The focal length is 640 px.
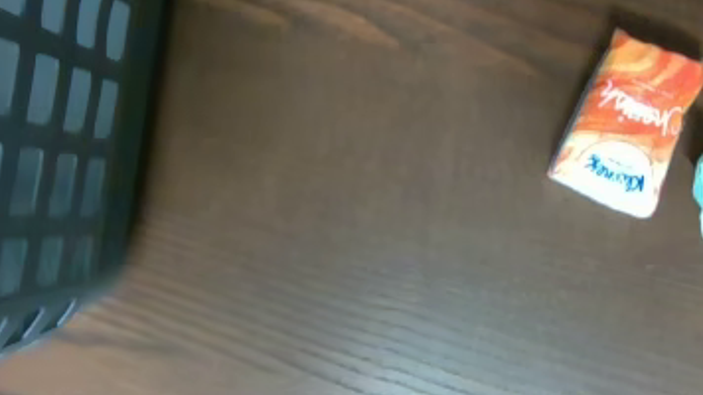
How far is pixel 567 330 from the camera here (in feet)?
1.00

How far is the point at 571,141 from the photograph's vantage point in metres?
0.28

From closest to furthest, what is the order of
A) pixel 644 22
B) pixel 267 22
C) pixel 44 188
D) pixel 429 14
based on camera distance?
pixel 44 188 → pixel 644 22 → pixel 429 14 → pixel 267 22

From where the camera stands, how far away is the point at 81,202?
30.9cm

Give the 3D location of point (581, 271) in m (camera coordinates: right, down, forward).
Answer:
(0.114, 0.037, 0.305)

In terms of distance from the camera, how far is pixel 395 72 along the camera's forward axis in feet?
1.10

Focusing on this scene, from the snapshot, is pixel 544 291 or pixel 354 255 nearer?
pixel 544 291

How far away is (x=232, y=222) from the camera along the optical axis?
35.6 cm

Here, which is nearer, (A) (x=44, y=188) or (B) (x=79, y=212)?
(A) (x=44, y=188)

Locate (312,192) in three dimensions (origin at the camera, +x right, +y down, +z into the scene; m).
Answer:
(-0.018, -0.002, 0.345)

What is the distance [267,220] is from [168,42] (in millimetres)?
110

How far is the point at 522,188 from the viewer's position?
1.033 feet

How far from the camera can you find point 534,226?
12.29 inches

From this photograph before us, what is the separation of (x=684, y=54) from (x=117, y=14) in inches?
10.38

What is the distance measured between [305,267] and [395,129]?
8.6 cm

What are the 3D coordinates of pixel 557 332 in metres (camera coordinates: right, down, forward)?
(0.103, 0.068, 0.306)

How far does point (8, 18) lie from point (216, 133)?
0.13 metres

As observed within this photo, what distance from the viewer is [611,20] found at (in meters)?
0.31

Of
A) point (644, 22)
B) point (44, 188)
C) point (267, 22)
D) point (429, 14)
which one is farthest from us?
point (267, 22)

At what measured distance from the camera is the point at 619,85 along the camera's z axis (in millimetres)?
272

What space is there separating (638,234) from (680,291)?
3.5 centimetres

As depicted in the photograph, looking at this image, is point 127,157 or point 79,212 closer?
point 79,212

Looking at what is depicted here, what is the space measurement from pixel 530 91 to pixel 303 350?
0.18 meters
